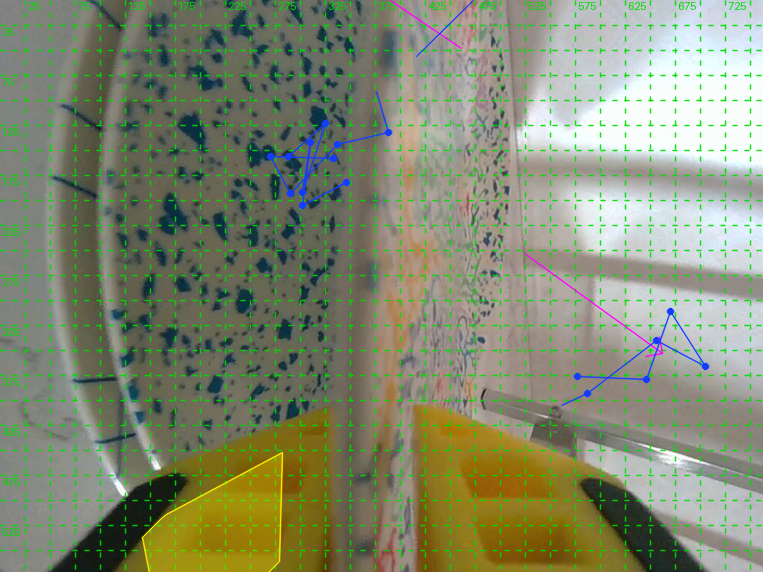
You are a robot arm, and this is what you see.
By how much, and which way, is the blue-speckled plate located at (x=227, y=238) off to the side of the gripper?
left 39 mm
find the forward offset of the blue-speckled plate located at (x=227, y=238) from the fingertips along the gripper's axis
about 36 mm
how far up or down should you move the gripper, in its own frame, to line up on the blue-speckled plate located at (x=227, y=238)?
up 26 mm
